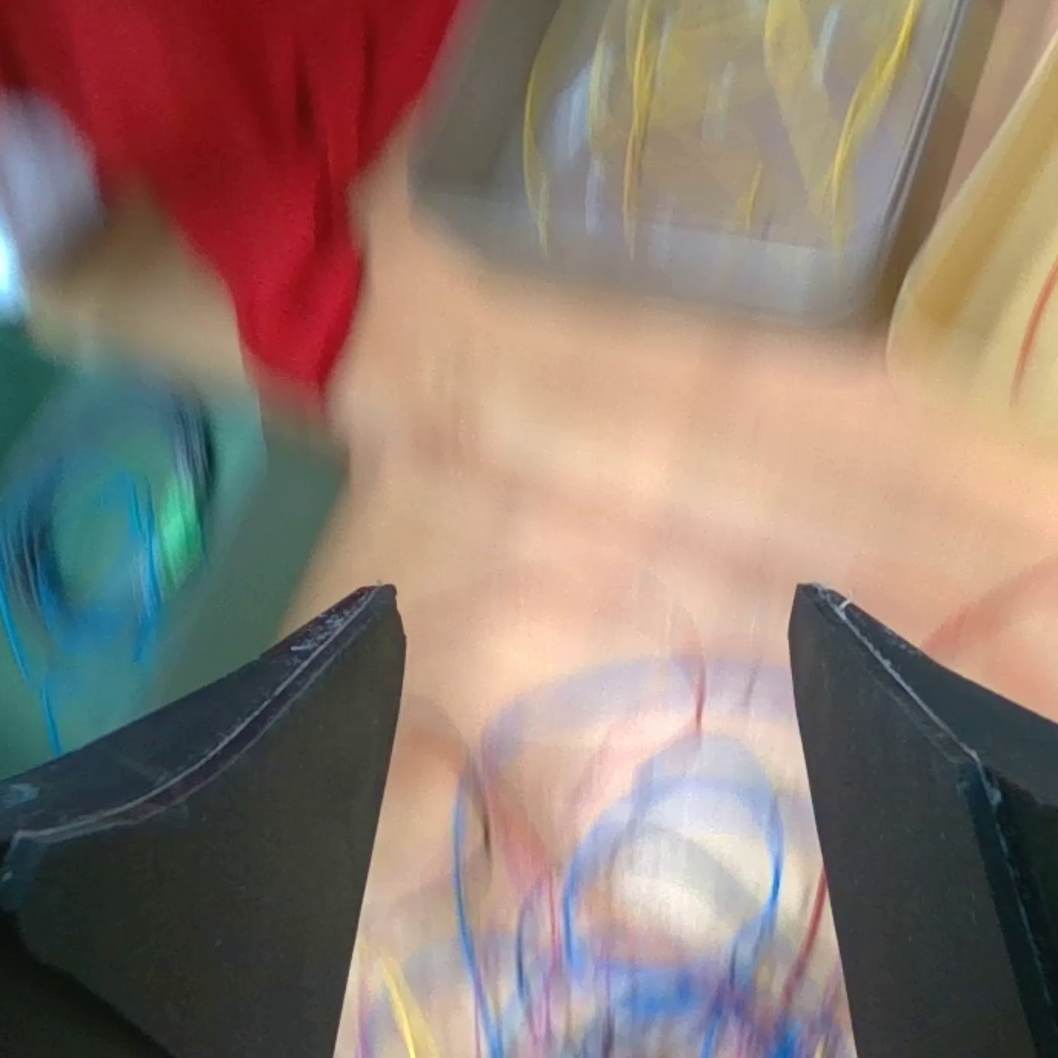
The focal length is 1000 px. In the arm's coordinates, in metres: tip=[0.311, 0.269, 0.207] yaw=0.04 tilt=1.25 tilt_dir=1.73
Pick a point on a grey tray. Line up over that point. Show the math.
Grey tray: at (774, 268)
Spot straight below the gripper: (812, 740)
Error right in the image ≈ 0.009 m, after correcting for the viewing angle (in raw pixels, the point is left of the landing spot)
Error up in the image ≈ 0.139 m
Image right, in the arm's axes = (cos(yaw), sin(yaw)) = (cos(0.04), sin(0.04)) = (0.999, 0.040)
Image up, in the arm's axes = (-sin(yaw), cos(yaw)) = (-0.040, 0.999)
Move = error right × image right + error up × image up = 0.009 × (0.999, 0.040) + 0.139 × (-0.040, 0.999) = (0.003, 0.139) m
New position = tip + move = (0.311, 0.269) + (0.003, 0.139) = (0.314, 0.408) m
Distance to move = √(0.003² + 0.139²) = 0.139 m
Lined up before moving (within 0.02 m)? 0.139 ≥ 0.02, so no
